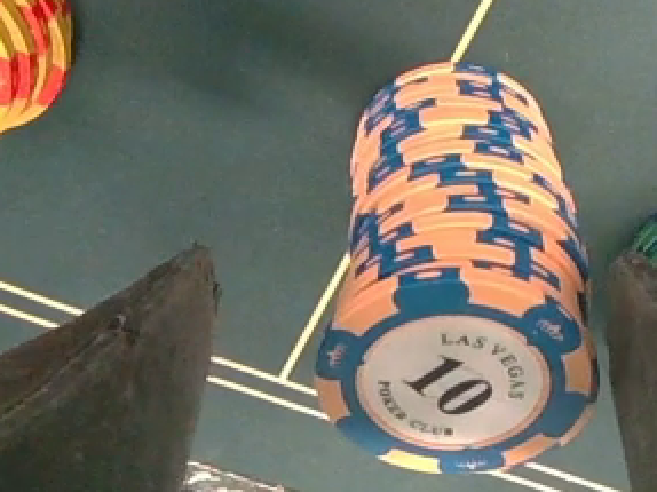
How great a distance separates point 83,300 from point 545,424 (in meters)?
0.130

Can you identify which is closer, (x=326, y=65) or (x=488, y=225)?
(x=488, y=225)

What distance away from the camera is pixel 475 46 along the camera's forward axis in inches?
6.66

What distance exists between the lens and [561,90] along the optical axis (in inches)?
6.81

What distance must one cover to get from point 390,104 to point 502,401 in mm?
65

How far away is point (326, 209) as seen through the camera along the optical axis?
0.652 ft

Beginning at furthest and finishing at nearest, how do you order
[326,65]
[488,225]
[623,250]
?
[623,250]
[326,65]
[488,225]

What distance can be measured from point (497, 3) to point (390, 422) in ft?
0.262

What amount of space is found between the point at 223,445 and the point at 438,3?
0.467ft

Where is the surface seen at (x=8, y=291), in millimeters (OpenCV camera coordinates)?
(-76, 10, 226)

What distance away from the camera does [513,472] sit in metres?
0.249

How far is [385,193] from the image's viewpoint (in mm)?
146

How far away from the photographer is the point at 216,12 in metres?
0.171

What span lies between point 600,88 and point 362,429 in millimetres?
83

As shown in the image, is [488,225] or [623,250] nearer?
[488,225]

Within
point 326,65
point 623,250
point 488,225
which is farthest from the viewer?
point 623,250

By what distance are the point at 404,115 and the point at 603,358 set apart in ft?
0.299

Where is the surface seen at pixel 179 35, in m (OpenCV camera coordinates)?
(-0.029, -0.041, 0.176)

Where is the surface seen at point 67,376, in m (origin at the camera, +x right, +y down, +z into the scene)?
(-0.026, 0.013, 0.097)

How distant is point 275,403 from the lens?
9.49 inches

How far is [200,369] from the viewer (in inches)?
5.65

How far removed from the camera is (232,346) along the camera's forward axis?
0.753 ft
